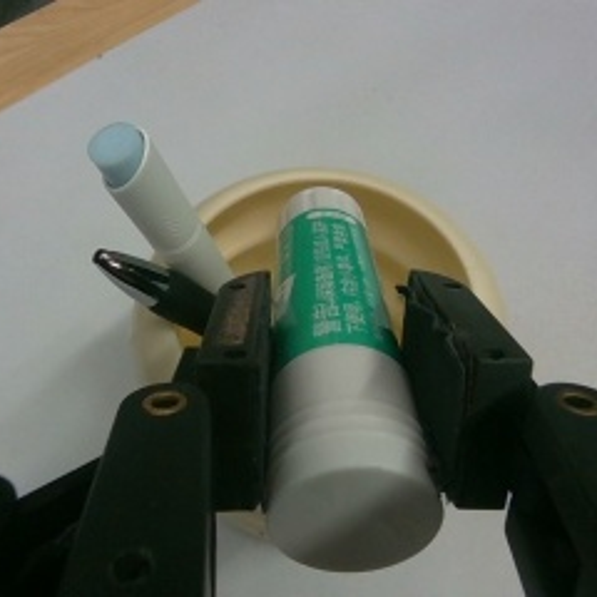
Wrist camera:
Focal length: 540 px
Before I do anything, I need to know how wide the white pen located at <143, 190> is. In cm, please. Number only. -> 1.1
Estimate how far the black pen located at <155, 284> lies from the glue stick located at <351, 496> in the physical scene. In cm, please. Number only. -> 6.8
